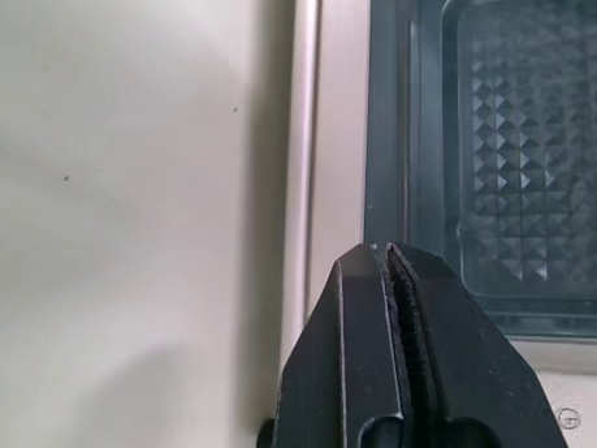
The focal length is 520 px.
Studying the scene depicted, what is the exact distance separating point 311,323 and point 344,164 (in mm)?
94

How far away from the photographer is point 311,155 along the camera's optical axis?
0.163 metres

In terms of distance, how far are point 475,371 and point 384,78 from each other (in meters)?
0.127

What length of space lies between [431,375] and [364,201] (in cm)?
9.8

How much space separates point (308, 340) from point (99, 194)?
0.087 meters

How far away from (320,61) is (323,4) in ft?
0.065

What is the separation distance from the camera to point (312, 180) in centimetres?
16.1

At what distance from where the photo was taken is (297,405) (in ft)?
0.200

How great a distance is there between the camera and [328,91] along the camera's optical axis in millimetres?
165

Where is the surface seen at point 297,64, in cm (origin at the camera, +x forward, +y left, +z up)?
(16.7, 0.0, 5.2)

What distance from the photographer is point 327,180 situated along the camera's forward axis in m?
0.159

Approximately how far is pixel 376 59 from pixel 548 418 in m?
0.133

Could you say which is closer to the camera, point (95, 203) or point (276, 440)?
point (276, 440)

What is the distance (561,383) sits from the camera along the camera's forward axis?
0.142 metres

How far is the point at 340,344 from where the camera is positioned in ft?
0.218

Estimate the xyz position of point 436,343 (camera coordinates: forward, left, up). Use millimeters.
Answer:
(65, -17, -15)

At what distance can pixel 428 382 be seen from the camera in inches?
2.42

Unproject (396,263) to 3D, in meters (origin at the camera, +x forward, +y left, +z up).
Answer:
(0.082, -0.016, -0.006)

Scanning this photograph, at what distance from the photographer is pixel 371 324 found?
6.8 centimetres
